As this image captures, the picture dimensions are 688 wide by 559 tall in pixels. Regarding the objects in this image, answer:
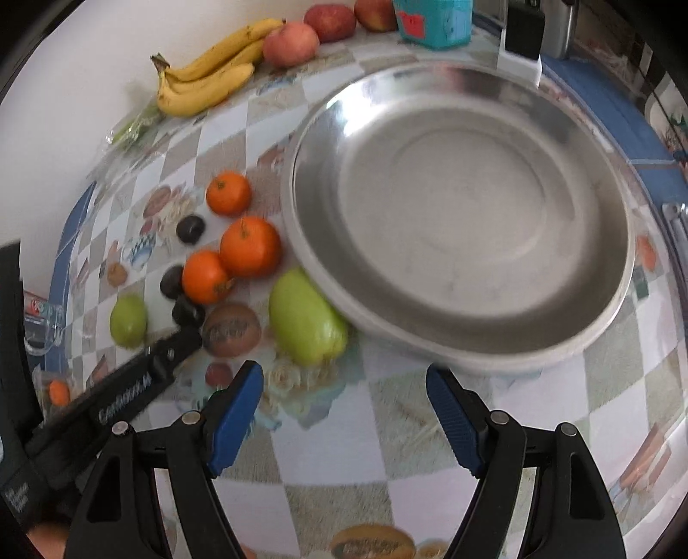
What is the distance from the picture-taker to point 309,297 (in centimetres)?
12.3

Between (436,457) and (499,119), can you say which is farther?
(499,119)

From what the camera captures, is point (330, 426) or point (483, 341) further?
point (330, 426)

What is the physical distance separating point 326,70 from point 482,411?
332 mm

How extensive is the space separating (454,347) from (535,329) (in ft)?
0.174

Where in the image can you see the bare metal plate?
(602, 301)

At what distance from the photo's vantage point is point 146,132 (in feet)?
1.082

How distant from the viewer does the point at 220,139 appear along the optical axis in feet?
0.740

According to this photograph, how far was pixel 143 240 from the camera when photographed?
8.96 inches

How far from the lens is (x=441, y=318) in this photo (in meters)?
0.130

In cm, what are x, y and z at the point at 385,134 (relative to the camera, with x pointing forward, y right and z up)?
(17.4, 3.3, 12.4)

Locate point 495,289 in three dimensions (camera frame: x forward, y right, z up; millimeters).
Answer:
(130, 85, 4)

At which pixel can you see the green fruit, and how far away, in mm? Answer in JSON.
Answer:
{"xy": [308, 318], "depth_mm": 122}

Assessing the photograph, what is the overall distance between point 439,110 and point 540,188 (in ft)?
0.340

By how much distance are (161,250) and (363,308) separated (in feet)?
0.712

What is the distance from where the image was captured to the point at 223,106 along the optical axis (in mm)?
248

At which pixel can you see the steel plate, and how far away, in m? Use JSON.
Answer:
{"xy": [465, 206], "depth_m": 0.146}

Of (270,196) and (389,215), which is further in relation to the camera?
(270,196)

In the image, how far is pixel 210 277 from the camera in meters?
0.151

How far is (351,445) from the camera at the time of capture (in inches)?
5.22
